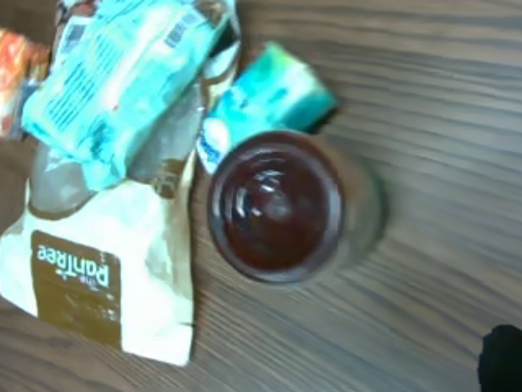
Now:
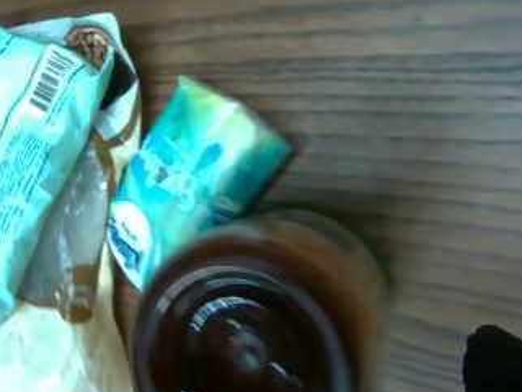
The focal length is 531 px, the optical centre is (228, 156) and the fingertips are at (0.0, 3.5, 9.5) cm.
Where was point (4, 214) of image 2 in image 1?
[131, 112]
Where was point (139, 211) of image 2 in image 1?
[224, 125]
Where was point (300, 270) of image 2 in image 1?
[319, 156]
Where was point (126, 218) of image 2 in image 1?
[213, 129]
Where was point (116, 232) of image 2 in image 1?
[204, 139]
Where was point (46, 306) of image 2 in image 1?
[144, 183]
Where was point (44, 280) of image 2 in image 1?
[147, 164]
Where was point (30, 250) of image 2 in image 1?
[142, 141]
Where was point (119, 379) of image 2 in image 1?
[183, 246]
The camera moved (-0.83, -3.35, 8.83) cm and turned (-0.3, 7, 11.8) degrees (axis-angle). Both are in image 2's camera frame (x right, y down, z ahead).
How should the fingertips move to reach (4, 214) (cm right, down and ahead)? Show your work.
Same point in image 1: (131, 112)
Lens distortion: small
Without the rotation = (131, 112) rotated by (0.3, -7, -11.8) degrees = (55, 136)
Shift in y = 136 - 214 = -78 px
Pixels from centre = 136 - 156 = -20 px
Depth = (focal length * move down - pixels from centre * move ahead) / shift = (531 * (-3.35) - (-20) * 8.83) / (-78) = (-1778.85 - (-176.6)) / (-78) = -1602.25 / (-78) = 20.5 cm
Right of the camera = (x - centre x) * depth / focal length = (4 - 228) * 20.5 / 531 = -8.6 cm
Down from the camera = (y - centre y) * depth / focal length = (214 - 156) * 20.5 / 531 = 2.2 cm
From the fingertips = (right, down, depth) - fingertips = (-8.6, 2.2, 20.5) - (0.0, 3.5, 9.5) = (-8.6, -1.3, 11.0) cm
Between the fingers? no
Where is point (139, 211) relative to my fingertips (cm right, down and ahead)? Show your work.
Same point in image 1: (224, 125)
Lens distortion: small
Without the rotation = (224, 125) rotated by (0.3, -7, -11.8) degrees = (153, 130)
Shift in y = 130 - 211 = -81 px
Pixels from centre = 130 - 156 = -26 px
Depth = (focal length * move down - pixels from centre * move ahead) / shift = (531 * (-3.35) - (-26) * 8.83) / (-81) = (-1778.85 - (-229.58)) / (-81) = -1549.27 / (-81) = 19.1 cm
Right of the camera = (x - centre x) * depth / focal length = (139 - 228) * 19.1 / 531 = -3.2 cm
Down from the camera = (y - centre y) * depth / focal length = (211 - 156) * 19.1 / 531 = 2.0 cm
From the fingertips = (right, down, depth) - fingertips = (-3.2, 2.0, 19.1) - (0.0, 3.5, 9.5) = (-3.2, -1.5, 9.6) cm
Between the fingers? no
